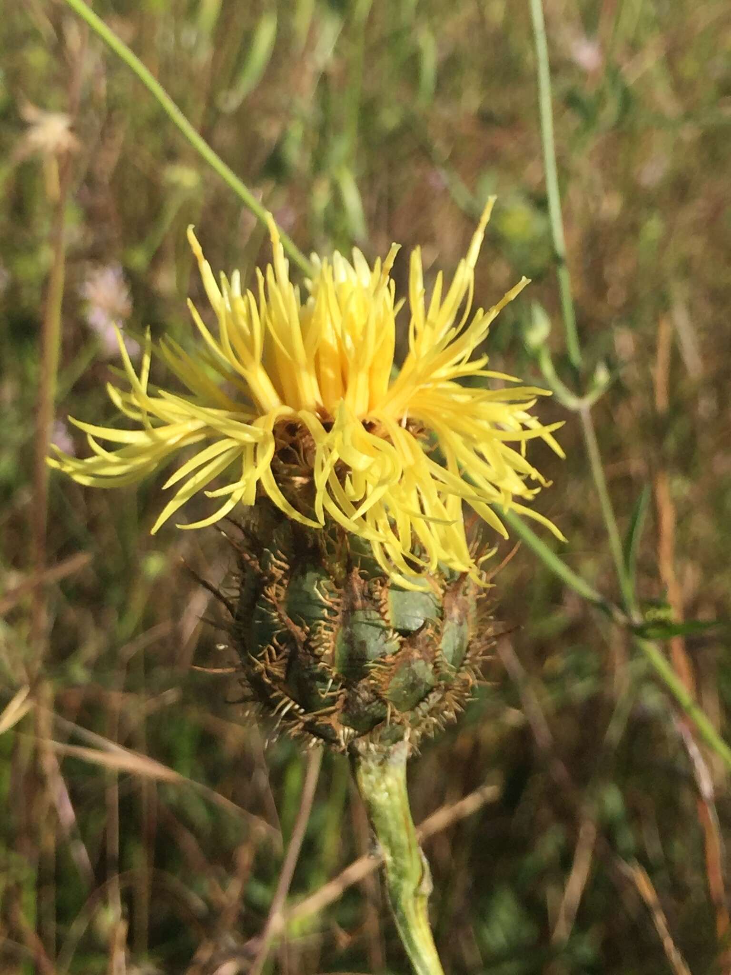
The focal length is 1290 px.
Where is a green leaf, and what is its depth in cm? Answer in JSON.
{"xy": [636, 534], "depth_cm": 13.2}
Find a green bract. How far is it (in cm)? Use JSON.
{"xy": [351, 637], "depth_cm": 11.6}
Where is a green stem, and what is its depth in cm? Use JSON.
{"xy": [606, 509], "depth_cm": 14.0}
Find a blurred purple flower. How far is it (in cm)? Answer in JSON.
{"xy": [108, 307], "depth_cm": 19.2}
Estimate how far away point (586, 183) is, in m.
0.22
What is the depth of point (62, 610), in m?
0.20
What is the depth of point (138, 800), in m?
0.19
